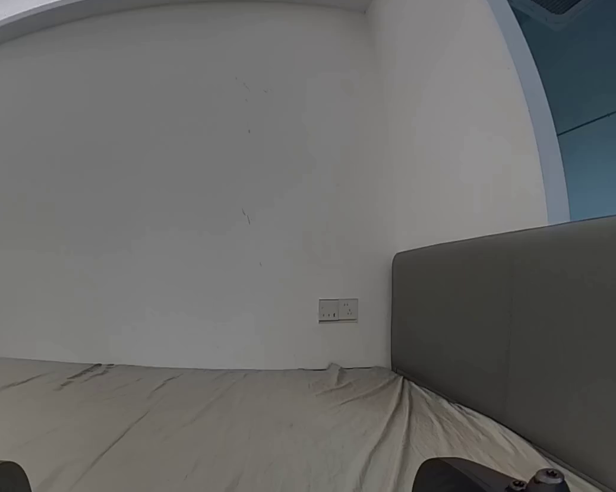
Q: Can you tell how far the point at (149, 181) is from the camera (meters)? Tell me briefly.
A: Roughly 1.31 metres from the viewpoint.
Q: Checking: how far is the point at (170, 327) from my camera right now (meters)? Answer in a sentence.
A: That's 1.27 metres.
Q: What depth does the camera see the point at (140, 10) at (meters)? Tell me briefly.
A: 1.39 metres from the camera.
